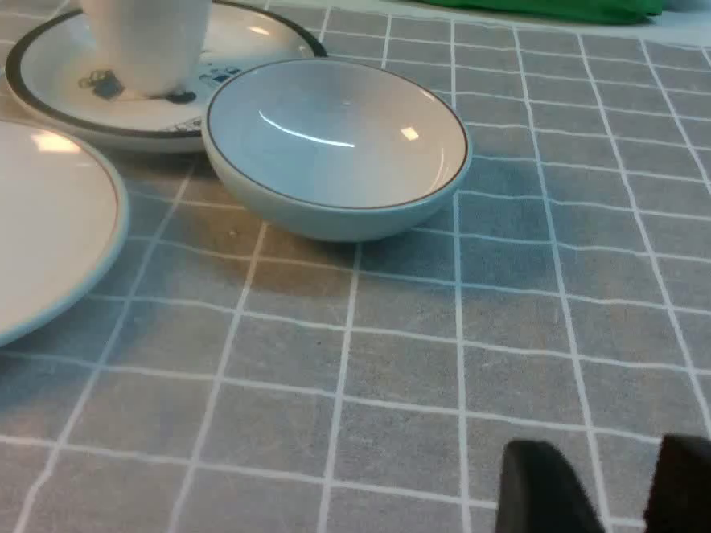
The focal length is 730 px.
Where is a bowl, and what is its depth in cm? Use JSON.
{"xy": [335, 145], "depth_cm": 39.2}
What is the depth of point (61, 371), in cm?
28.7
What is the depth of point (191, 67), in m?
0.440
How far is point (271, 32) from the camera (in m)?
0.488
